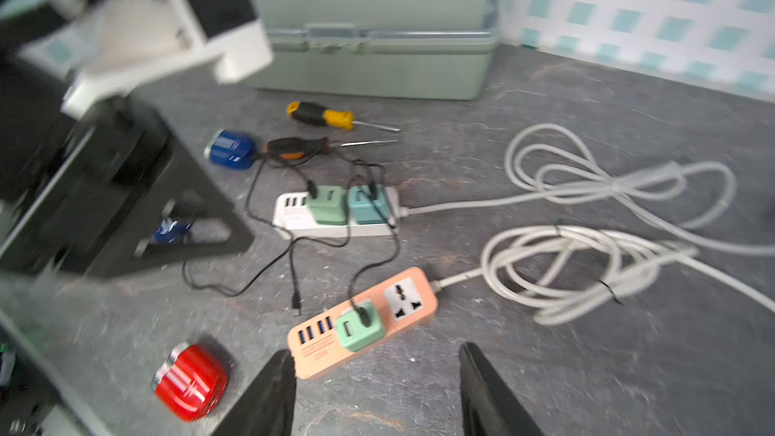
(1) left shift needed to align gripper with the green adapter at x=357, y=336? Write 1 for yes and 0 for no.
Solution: 1
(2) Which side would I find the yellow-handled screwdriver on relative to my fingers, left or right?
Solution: Left.
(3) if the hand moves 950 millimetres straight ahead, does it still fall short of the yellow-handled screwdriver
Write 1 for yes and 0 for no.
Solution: 0
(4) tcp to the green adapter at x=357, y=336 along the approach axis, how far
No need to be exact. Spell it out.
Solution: One hundred twenty-eight millimetres.
